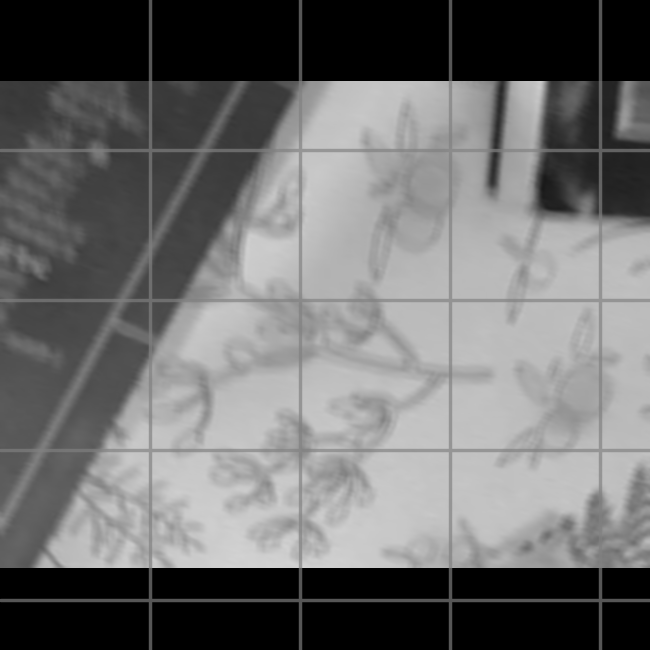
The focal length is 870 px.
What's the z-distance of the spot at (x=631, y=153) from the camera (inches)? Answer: 6 in
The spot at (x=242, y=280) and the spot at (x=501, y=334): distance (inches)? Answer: 2 in
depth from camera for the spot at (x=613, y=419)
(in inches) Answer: 7 in
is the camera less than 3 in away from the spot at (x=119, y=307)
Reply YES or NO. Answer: NO
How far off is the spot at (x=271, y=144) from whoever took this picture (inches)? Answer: 6 in
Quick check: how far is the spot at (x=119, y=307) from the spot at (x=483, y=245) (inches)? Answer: 3 in
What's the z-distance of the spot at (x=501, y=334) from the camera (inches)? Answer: 7 in
